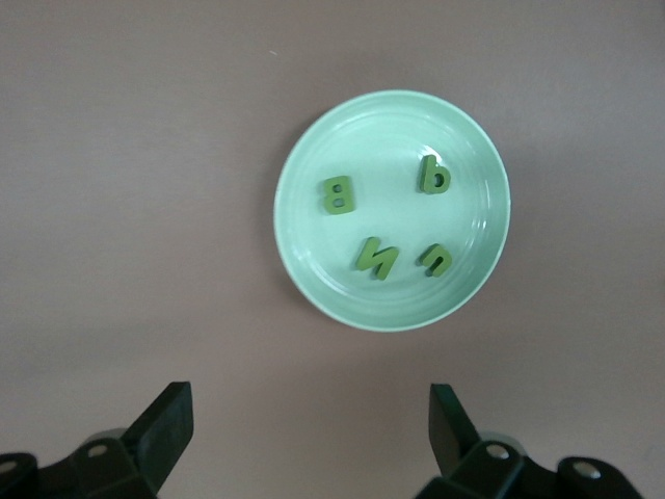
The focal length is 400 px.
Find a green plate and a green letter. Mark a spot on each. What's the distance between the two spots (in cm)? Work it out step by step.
Green plate: pixel (377, 139), depth ≈ 34.3 cm
Green letter: pixel (370, 257), depth ≈ 35.5 cm
Gap in the image plane ≈ 10.0 cm
Depth gap = 35.5 - 34.3 = 1.2 cm
Straight-line distance = sqrt(gap in the image plane^2 + depth gap^2) = sqrt(10.0^2 + 1.2^2) = 10.1 cm
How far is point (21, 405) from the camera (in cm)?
35.4
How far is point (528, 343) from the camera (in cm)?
40.5
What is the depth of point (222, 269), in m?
0.353
